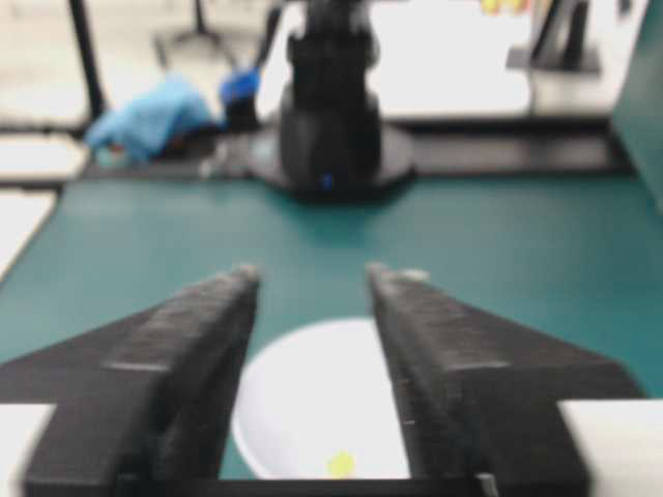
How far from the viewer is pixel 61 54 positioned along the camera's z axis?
339.6 centimetres

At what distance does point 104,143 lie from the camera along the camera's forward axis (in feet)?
2.674

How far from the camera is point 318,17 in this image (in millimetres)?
660

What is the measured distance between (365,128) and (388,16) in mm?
1000

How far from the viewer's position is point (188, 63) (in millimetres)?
3207

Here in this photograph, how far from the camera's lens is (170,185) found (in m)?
0.781

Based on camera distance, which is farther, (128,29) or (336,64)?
(128,29)

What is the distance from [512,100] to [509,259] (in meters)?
0.520

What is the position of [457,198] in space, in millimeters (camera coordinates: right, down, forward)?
(146, -68, 759)

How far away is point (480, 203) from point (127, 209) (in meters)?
0.387

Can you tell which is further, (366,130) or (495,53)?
(495,53)

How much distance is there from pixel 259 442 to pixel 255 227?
33.0 centimetres

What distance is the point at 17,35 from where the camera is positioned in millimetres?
3733

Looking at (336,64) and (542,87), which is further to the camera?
(542,87)

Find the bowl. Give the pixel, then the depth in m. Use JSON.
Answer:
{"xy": [312, 403], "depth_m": 0.476}

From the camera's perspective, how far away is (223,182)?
2.584 ft

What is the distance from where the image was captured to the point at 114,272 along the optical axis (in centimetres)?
62.5

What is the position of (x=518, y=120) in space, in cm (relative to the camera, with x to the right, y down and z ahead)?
(26.2, -19.0, 92.4)
